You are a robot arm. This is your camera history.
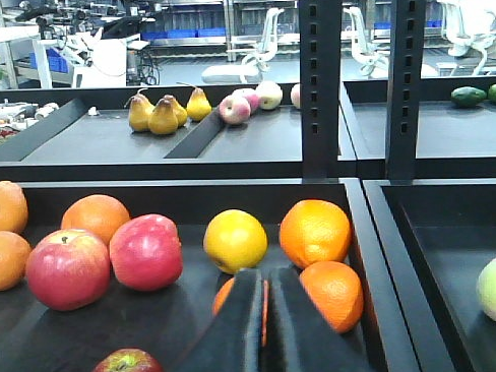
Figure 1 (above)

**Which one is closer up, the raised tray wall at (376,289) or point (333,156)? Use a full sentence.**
Comparing the raised tray wall at (376,289) with point (333,156), the nearer to the camera is the raised tray wall at (376,289).

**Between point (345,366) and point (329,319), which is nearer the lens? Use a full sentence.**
Comparing point (329,319) and point (345,366), the smaller distance from the camera belongs to point (345,366).

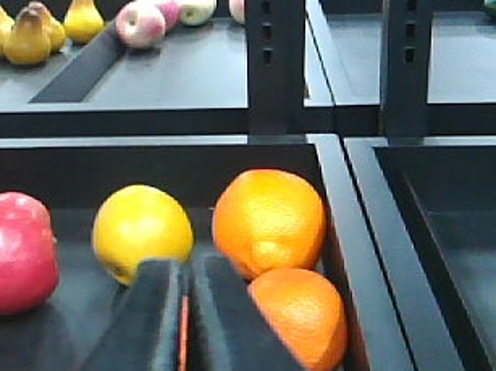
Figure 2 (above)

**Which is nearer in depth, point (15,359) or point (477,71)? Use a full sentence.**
Comparing point (15,359) with point (477,71), the nearer to the camera is point (15,359).

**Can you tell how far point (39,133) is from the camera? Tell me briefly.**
Point (39,133) lies at roughly 34.6in from the camera.

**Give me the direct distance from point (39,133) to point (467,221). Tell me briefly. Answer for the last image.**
Point (467,221) lies at a distance from point (39,133) of about 18.0in.

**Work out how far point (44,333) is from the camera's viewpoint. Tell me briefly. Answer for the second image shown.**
Looking through the camera, point (44,333) is about 24.1in away.

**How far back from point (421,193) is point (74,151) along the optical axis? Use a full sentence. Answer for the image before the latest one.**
The depth gap between point (421,193) and the farther point (74,151) is 18.3in.

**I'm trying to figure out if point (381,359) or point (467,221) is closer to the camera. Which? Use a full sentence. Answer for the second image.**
Comparing how far point (381,359) and point (467,221) are from the camera, the nearer is point (381,359).

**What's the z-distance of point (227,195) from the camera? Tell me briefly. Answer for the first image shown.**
The camera sees point (227,195) at a depth of 31.1in.

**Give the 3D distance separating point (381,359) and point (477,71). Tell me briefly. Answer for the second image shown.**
A string stretched from point (381,359) to point (477,71) would measure 30.9in.

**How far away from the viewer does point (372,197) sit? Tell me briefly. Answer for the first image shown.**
Point (372,197) appears at a camera distance of 27.6in.

